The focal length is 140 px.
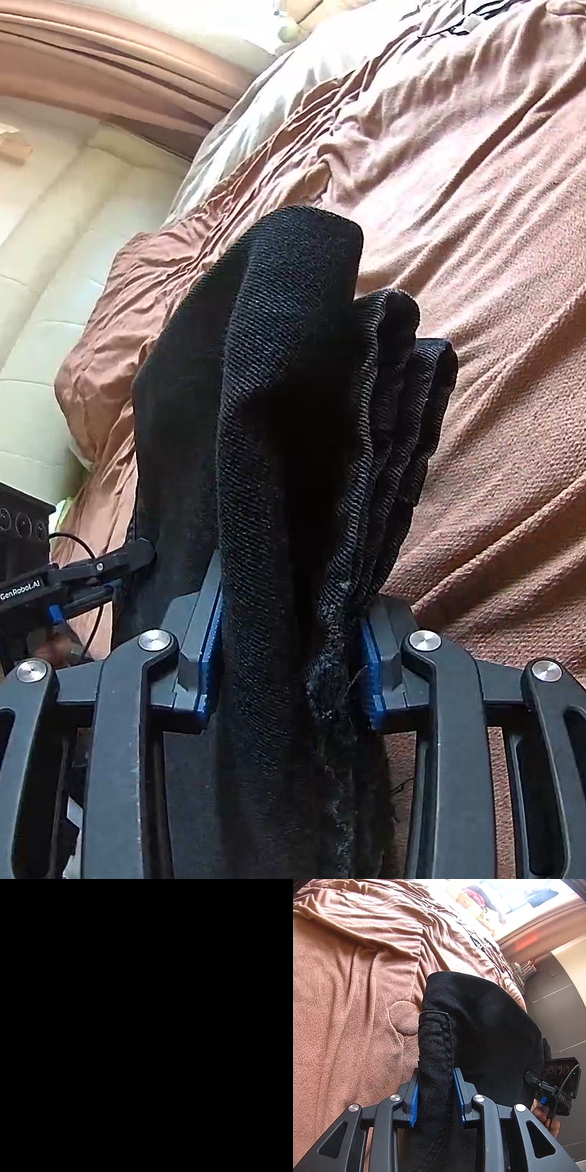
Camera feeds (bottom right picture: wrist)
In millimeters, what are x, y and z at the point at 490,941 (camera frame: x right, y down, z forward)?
(329, -553, 738)

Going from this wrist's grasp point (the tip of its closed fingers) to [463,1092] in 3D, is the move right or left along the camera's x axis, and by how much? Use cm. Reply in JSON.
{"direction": "right", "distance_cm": 2.0}

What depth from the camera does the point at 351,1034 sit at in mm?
116

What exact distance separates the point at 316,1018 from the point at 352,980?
0.195ft

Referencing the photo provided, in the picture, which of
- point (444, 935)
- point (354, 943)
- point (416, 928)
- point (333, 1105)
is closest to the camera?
point (333, 1105)

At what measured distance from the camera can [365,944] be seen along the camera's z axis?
6.26 inches

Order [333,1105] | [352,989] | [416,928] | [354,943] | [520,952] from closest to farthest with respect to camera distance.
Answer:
[333,1105]
[352,989]
[354,943]
[416,928]
[520,952]

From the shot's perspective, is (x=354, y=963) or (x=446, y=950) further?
(x=446, y=950)

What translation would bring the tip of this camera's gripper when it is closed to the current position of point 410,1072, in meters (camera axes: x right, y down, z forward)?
(-0.028, 0.008, 0.017)

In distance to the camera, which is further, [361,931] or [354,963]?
[361,931]

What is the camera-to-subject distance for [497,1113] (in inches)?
2.30

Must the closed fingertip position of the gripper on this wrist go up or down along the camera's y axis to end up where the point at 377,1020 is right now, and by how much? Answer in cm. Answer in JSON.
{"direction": "up", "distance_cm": 5.0}

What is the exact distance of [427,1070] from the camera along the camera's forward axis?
0.305 feet

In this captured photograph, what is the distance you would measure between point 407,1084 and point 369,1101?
53 mm

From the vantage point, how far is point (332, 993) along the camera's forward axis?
113 mm

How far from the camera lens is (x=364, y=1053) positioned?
114 millimetres

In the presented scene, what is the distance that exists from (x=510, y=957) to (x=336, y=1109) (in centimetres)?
197.6

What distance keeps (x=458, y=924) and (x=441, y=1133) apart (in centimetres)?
71.2

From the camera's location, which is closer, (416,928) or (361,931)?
(361,931)

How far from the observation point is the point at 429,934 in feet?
0.96

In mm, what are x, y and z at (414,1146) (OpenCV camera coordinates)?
(-17, 86, 70)

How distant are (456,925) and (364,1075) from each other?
1.964ft

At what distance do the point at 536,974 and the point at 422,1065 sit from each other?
204.5cm

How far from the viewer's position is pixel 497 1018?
15.2cm

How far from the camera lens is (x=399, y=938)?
22.5 centimetres

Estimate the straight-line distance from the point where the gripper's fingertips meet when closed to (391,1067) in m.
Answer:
0.05

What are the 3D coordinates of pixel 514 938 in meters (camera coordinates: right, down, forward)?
(0.909, -1.068, 1.245)
